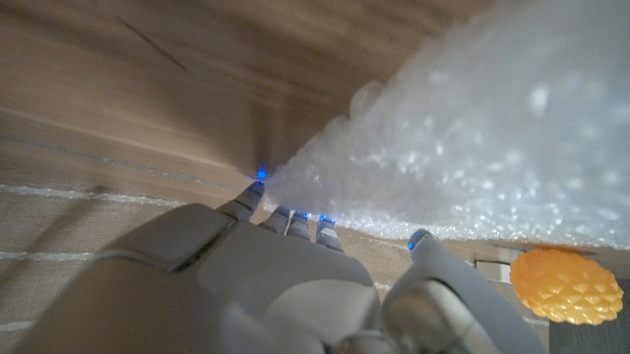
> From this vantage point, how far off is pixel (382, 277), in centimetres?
58.7 centimetres
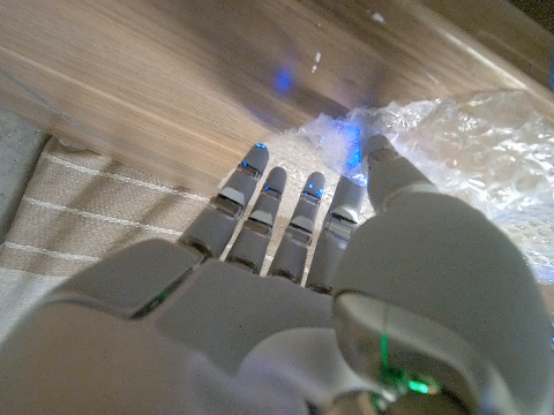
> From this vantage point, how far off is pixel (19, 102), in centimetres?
46.9 centimetres
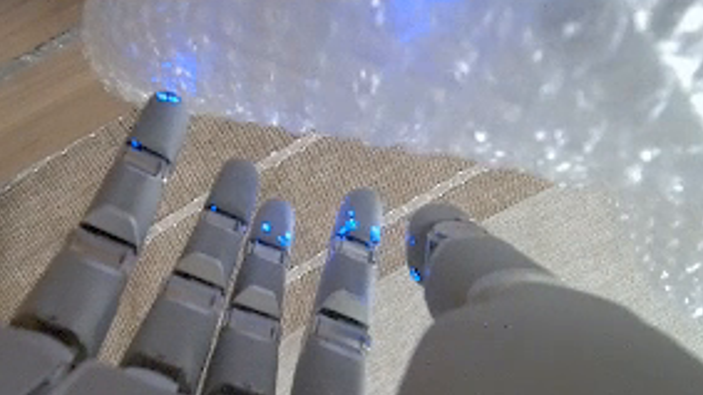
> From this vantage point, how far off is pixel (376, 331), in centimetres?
61.5 centimetres
